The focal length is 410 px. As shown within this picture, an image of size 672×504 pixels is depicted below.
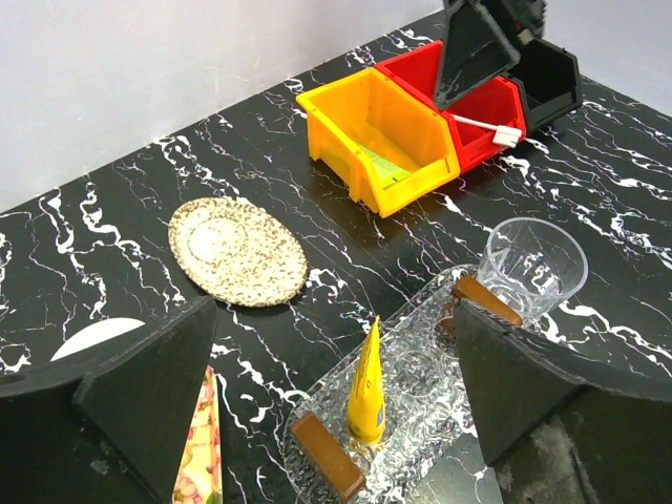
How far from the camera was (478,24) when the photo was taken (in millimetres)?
310

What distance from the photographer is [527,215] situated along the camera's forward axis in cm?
49.2

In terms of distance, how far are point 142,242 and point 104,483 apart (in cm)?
43.1

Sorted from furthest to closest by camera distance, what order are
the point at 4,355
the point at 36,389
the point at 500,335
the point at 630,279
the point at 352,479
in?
the point at 630,279 > the point at 4,355 > the point at 352,479 > the point at 500,335 > the point at 36,389

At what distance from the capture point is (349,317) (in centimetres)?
41.4

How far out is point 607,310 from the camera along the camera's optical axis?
0.419 meters

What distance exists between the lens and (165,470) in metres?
0.107

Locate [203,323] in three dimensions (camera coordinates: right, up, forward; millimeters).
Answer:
(-45, -23, 135)

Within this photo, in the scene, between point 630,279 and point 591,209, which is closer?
point 630,279

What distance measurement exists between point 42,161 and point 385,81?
0.431m

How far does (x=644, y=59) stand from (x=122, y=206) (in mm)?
808

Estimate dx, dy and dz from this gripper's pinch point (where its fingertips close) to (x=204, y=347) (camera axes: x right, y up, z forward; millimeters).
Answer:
(-43, -11, -12)

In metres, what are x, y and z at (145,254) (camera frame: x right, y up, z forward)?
(-0.215, 0.001, 0.457)

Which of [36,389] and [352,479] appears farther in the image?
[352,479]

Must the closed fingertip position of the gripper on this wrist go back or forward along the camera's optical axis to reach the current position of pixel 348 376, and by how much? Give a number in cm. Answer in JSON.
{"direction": "forward", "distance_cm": 22.5}

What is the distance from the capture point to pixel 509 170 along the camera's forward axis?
53.6 cm

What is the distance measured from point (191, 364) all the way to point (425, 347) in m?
0.296

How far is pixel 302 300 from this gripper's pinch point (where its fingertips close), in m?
0.279

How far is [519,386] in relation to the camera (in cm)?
9.5

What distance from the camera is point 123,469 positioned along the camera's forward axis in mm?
86

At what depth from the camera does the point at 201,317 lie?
0.133 meters

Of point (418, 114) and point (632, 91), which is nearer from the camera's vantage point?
point (418, 114)

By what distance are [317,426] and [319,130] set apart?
0.354 meters

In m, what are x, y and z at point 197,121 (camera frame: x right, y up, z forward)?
(-0.203, 0.195, 0.591)

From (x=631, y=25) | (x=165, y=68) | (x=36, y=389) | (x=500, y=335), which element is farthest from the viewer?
(x=631, y=25)

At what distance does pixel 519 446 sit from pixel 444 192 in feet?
1.456

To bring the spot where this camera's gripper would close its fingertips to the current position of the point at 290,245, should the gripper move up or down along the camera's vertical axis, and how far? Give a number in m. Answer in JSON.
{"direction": "up", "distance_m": 0.031}
